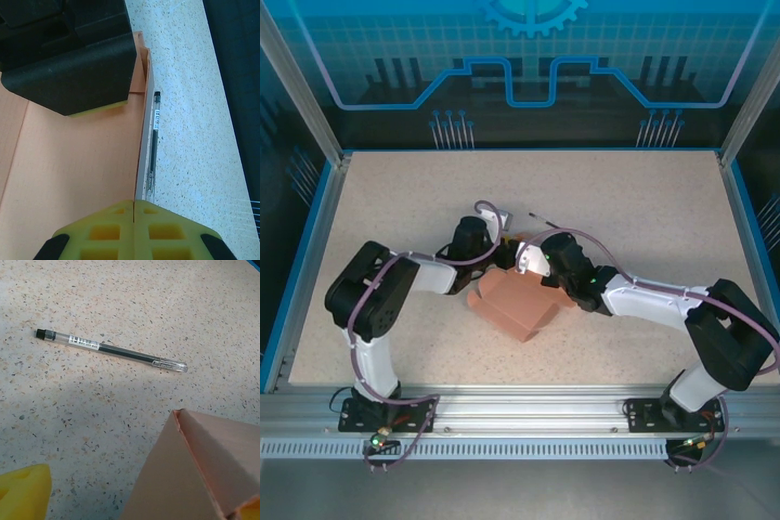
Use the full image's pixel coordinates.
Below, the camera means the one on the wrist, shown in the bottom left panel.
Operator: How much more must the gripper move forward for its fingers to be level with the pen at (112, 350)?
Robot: about 12.4 cm
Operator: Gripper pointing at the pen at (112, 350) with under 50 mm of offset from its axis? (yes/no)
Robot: yes
